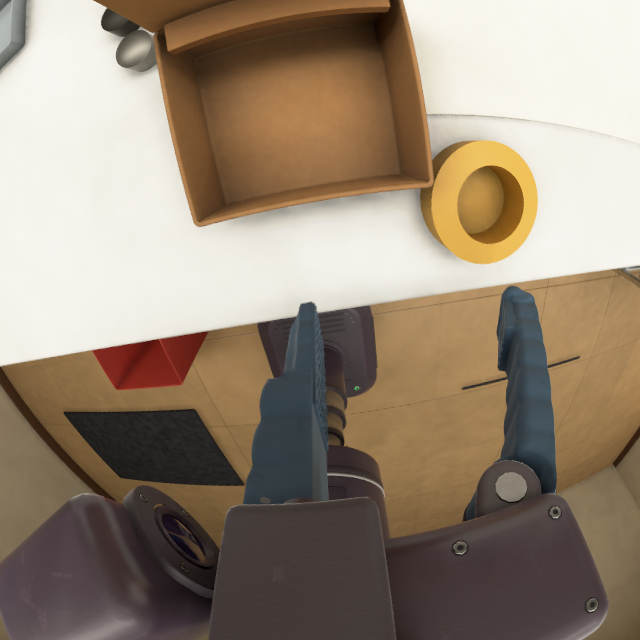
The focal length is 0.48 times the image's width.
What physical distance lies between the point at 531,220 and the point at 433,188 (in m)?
0.085

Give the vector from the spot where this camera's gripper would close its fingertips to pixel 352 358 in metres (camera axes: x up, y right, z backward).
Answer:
(-0.144, 0.123, -0.948)

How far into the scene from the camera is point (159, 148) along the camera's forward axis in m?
0.176

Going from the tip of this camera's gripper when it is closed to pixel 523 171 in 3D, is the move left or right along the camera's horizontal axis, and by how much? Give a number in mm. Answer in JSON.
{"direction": "right", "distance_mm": 142}

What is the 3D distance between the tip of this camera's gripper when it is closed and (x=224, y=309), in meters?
0.090

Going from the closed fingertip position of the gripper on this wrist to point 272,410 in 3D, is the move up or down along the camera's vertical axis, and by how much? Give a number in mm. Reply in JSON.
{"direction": "down", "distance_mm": 33}

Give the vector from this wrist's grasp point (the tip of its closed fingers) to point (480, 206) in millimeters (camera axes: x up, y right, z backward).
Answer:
(90, 123, 2)

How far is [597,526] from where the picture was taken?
2.015 m

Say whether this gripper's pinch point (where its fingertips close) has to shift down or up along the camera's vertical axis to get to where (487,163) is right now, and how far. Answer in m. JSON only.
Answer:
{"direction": "up", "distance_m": 0.105}

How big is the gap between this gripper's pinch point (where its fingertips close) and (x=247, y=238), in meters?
0.083

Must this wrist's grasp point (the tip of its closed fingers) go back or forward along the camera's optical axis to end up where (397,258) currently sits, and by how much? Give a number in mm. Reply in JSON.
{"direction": "forward", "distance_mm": 21}

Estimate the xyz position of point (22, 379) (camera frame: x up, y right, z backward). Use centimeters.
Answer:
(-45.8, -229.0, -152.6)

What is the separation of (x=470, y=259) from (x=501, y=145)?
86 mm

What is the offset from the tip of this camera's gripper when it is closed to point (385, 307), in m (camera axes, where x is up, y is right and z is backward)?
(0.055, 0.276, -1.065)

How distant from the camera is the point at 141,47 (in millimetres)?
119

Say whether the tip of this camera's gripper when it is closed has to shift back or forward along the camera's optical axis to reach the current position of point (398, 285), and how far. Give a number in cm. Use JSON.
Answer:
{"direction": "forward", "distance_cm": 3.2}

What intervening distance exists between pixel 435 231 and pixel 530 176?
0.285ft

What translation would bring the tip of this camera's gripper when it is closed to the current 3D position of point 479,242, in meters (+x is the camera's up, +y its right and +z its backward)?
(0.057, 0.111, 0.015)

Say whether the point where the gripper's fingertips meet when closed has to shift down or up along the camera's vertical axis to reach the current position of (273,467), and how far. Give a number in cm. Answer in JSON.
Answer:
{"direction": "down", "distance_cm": 4.6}

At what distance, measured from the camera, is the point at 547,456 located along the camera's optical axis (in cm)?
7.3
